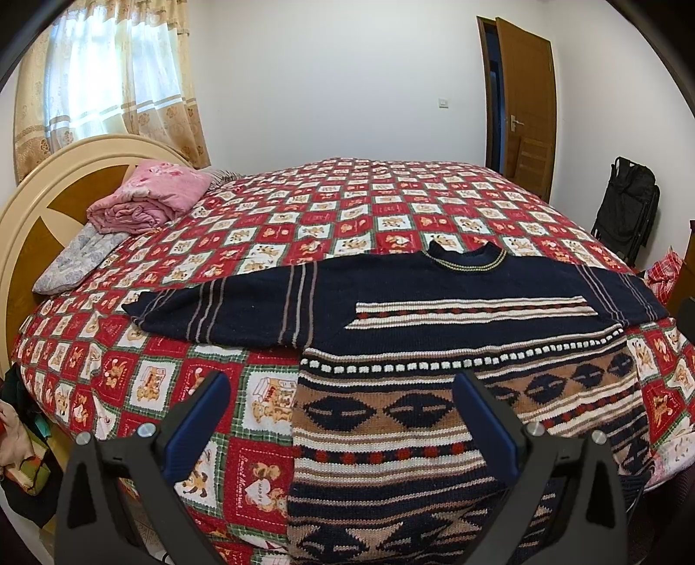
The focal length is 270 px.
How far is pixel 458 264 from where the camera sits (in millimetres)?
390

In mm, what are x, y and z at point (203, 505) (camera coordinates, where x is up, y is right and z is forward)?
(-208, -136, 177)

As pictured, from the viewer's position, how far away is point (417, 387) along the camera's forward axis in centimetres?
24.7

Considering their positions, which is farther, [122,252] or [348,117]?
[348,117]

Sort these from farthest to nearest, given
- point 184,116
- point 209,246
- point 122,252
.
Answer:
point 184,116
point 122,252
point 209,246

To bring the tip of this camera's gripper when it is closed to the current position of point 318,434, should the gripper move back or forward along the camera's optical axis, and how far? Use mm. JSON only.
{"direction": "forward", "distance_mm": 91}

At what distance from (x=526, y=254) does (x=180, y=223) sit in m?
1.047

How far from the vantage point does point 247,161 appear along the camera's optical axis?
205.0 centimetres

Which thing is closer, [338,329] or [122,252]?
[338,329]

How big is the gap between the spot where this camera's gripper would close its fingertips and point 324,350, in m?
0.165

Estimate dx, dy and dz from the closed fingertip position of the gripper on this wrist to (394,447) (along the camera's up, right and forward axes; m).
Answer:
(-0.100, 0.049, 0.076)

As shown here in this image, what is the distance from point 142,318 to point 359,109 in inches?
88.35

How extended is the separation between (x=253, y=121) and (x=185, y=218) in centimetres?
157.7

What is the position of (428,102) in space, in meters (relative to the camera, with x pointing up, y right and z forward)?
(1.692, 0.781, 1.773)

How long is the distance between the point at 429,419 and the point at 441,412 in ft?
0.044

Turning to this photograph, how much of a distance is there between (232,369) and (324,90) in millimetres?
2304

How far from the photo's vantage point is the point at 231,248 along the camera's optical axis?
1.917ft

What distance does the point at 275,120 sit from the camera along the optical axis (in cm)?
185.6

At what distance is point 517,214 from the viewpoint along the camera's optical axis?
611 millimetres

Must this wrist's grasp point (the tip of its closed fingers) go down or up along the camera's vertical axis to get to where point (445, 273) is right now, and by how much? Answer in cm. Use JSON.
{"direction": "up", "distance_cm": 7.1}

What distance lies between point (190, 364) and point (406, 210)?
58.3 centimetres

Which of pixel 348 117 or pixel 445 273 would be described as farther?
pixel 348 117

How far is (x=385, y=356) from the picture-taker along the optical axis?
281mm

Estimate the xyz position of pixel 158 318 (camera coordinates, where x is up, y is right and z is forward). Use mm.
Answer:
(-37, -302, 368)

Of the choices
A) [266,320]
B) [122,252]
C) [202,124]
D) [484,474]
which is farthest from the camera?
[202,124]

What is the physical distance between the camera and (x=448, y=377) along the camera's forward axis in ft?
0.822

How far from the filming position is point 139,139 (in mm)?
1003
